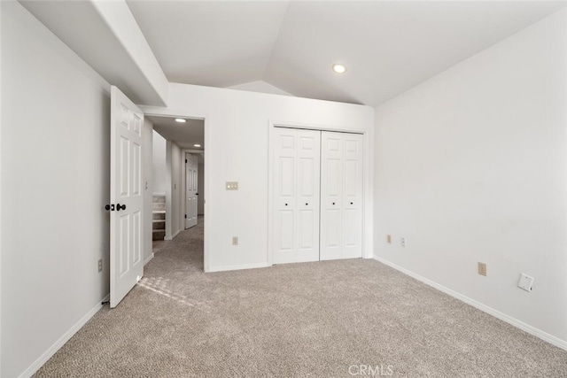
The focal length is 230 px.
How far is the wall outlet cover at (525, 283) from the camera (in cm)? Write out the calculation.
Opposite edges: (518, 279), (532, 285)
Real span ~ 11.8 cm
Span in pixels = sqrt((532 - 518)**2 + (285 - 279)**2) = 15 px
Distance = focal length * real span / span in pixels = 230 * 11.8 / 15 = 180.9 cm
